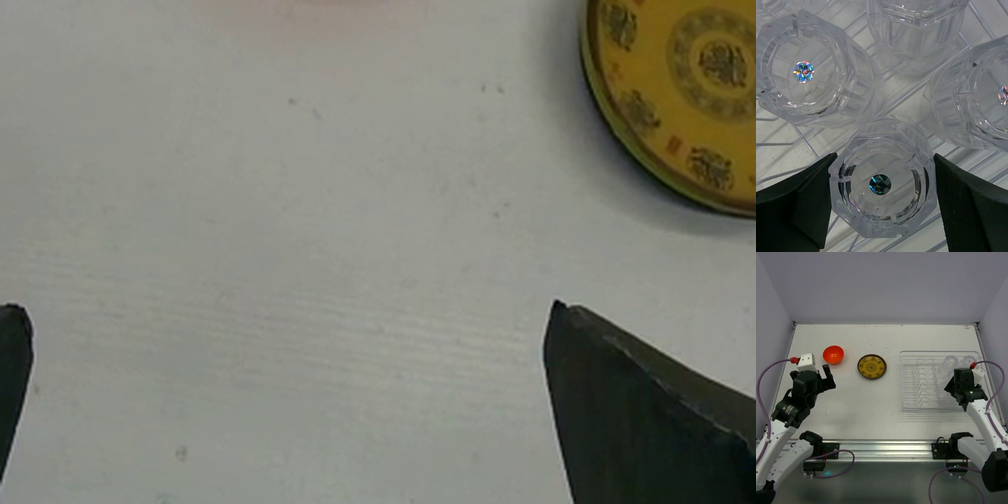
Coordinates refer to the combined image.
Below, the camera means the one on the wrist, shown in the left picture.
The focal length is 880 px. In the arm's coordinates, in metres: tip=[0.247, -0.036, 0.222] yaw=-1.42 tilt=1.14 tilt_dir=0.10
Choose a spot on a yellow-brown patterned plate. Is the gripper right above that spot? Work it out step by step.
Yellow-brown patterned plate: at (739, 54)
Spot straight below the gripper: (240, 441)
Offset right in the image ≈ 0.221 m
Offset up in the image ≈ 0.171 m
Image right, in the arm's axes = (cos(yaw), sin(yaw)) = (cos(-1.42), sin(-1.42)) = (0.150, -0.989)
Image up, in the arm's axes = (-sin(yaw), cos(yaw)) = (0.989, 0.150)
Move = offset right × image right + offset up × image up = 0.221 × (0.150, -0.989) + 0.171 × (0.989, 0.150) = (0.202, -0.193) m
Goal = tip + move = (0.247, -0.036) + (0.202, -0.193) = (0.449, -0.229) m
Distance to move = √(0.202² + (-0.193)²) = 0.279 m
Lined up (within 0.02 m)? 0.279 ≥ 0.02, so no
